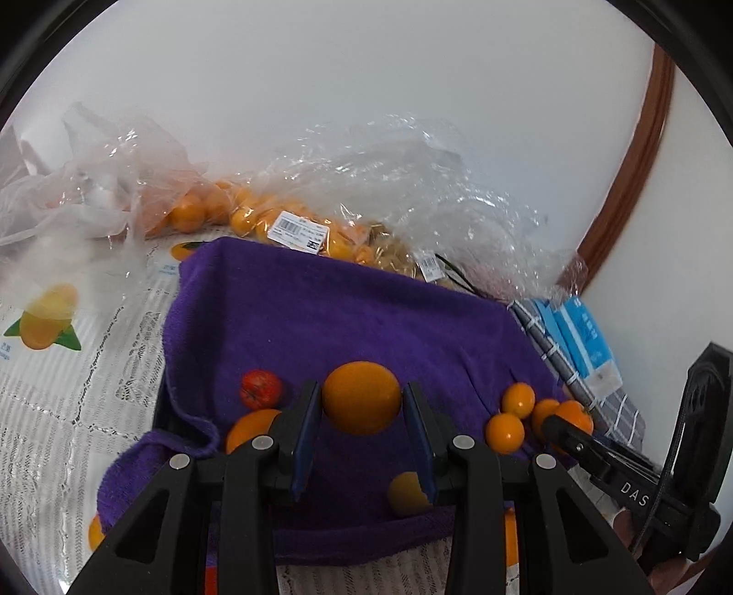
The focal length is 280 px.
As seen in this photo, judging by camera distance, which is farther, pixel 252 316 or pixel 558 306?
pixel 558 306

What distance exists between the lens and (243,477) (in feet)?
0.199

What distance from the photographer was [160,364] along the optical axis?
0.141m

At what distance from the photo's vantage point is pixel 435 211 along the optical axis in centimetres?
35.4

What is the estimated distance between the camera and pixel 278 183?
28.6 cm

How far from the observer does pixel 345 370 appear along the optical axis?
11.5 centimetres

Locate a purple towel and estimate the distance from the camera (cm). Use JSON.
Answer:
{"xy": [330, 316], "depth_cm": 23.1}

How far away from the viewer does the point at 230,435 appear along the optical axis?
0.108m

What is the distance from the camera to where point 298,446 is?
0.076 metres

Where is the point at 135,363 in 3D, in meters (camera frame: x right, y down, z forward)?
(-0.140, 0.028, 0.131)

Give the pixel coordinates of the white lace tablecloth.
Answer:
[69,412]

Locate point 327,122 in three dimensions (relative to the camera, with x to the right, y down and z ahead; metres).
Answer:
(-0.043, -0.246, 0.291)

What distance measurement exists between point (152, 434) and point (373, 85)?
1.315 ft

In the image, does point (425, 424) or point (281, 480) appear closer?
point (281, 480)

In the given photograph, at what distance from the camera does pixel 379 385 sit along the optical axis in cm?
11.1

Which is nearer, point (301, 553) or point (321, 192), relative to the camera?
point (301, 553)

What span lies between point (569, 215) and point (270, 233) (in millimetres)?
594

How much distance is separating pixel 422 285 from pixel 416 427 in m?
0.202

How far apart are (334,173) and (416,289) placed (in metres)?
0.176

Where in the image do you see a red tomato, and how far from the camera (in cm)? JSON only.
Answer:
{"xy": [260, 389], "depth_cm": 13.8}
